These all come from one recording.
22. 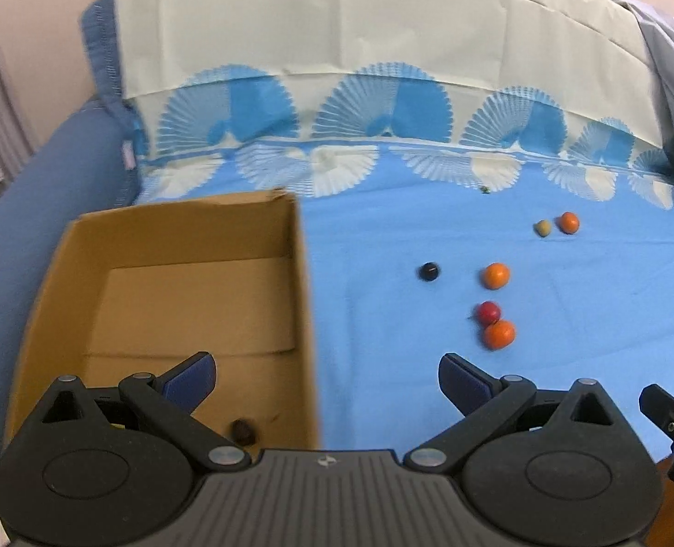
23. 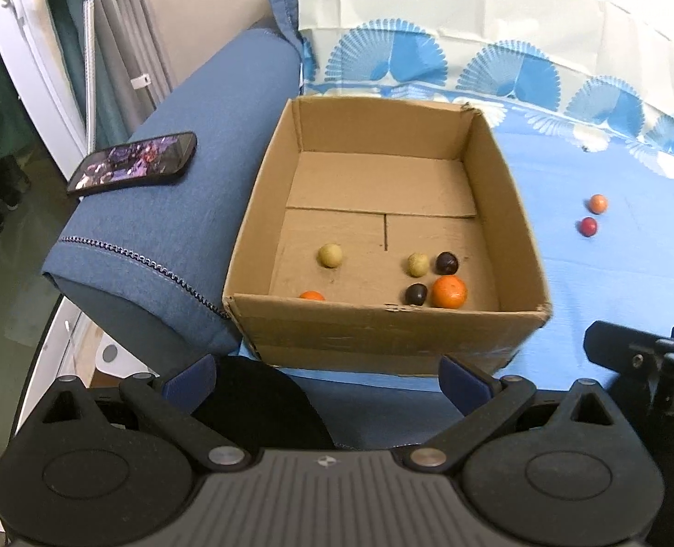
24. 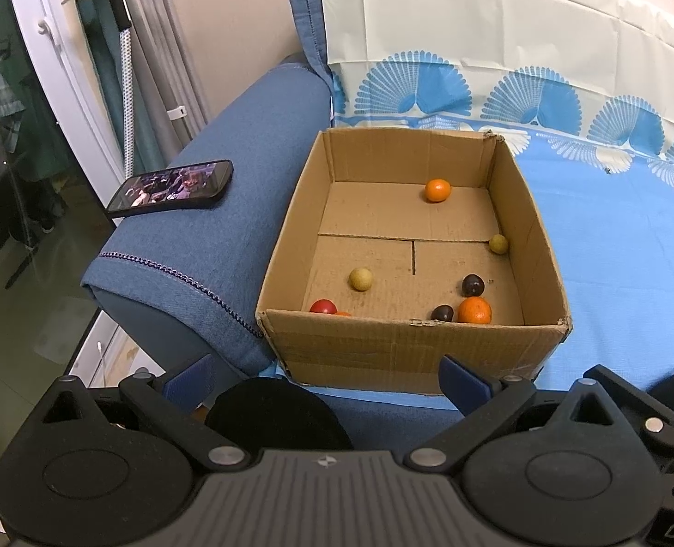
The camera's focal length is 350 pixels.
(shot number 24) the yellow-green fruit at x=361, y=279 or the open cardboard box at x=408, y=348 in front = The open cardboard box.
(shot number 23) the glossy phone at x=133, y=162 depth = 31.1 cm.
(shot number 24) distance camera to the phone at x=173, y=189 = 35.6 cm.
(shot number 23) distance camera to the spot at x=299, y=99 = 45.3 cm.
